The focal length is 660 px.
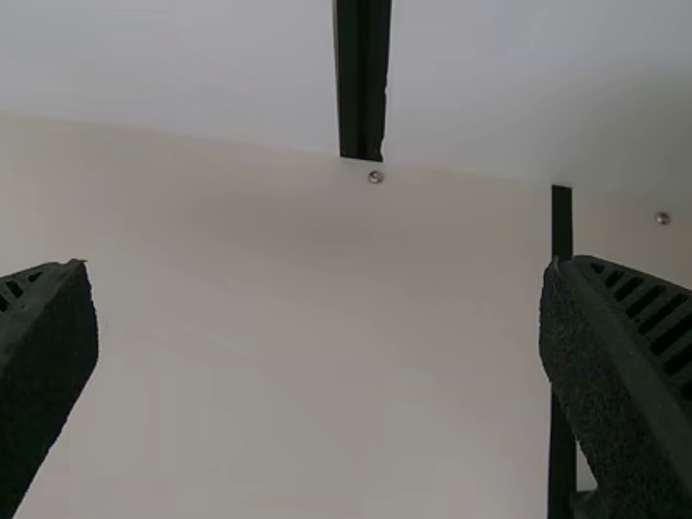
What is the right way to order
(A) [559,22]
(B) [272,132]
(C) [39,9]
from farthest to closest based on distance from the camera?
(B) [272,132], (C) [39,9], (A) [559,22]

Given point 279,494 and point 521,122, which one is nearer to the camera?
point 279,494

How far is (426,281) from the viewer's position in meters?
0.540

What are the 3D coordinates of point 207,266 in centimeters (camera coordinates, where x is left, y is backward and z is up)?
(11.4, -54.9, -0.5)

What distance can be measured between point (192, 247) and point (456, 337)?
23.1 centimetres

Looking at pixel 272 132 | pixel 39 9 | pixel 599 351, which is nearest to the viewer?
pixel 599 351

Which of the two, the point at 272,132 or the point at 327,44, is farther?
the point at 272,132

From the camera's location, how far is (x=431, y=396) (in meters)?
0.490

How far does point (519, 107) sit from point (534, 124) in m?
0.023

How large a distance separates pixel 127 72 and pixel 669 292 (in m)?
0.550

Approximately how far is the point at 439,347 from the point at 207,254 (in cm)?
20.7

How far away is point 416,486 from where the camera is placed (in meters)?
0.457

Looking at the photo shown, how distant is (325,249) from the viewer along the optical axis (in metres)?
0.557

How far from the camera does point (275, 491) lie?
0.457 meters

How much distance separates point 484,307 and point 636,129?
7.38 inches

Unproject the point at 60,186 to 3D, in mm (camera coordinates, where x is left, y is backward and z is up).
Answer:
(256, -592, 66)

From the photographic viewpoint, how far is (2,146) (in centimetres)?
61.7

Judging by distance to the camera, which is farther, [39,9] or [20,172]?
[20,172]

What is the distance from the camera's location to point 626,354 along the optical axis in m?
0.084

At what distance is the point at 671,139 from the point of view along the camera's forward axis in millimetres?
515

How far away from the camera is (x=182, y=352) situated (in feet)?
1.672

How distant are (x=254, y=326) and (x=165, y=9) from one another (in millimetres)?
253

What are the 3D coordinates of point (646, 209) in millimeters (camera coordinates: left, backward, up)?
(-268, -574, 45)
